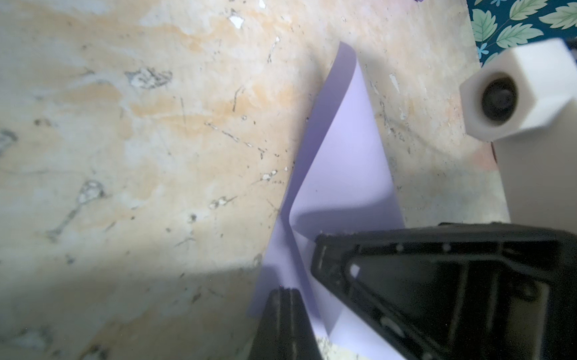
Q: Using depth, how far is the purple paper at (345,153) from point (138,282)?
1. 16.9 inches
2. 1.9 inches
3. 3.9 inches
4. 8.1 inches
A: 3
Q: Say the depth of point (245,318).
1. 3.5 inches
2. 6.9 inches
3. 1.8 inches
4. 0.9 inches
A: 1
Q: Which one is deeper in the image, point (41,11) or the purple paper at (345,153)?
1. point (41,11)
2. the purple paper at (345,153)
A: 2
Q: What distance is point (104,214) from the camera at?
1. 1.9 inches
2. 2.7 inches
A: 2
